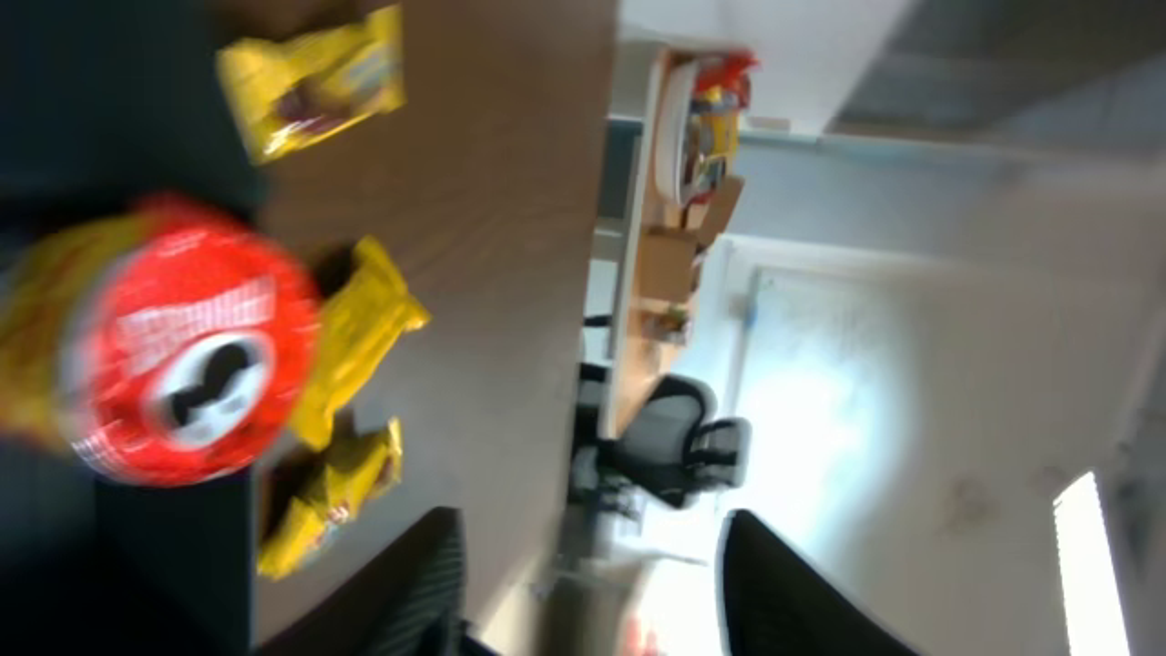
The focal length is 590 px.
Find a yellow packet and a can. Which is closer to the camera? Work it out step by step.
Yellow packet: at (310, 84), depth ≈ 27.4 cm
Can: at (159, 321), depth ≈ 14.0 cm
Compare the depths: 14.0 < 27.4
Answer: can
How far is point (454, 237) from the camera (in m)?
0.47
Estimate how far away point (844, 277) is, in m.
2.90
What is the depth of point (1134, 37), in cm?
130.7
